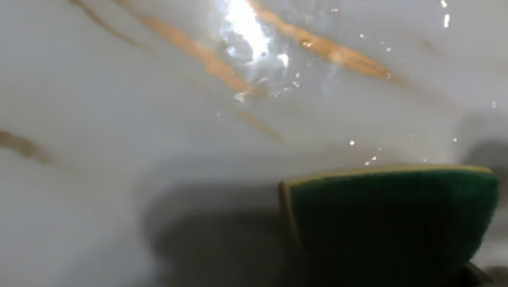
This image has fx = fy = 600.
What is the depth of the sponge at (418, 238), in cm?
16.1
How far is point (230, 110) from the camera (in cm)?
20.9
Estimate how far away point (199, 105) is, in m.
0.208
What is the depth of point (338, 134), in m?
0.213
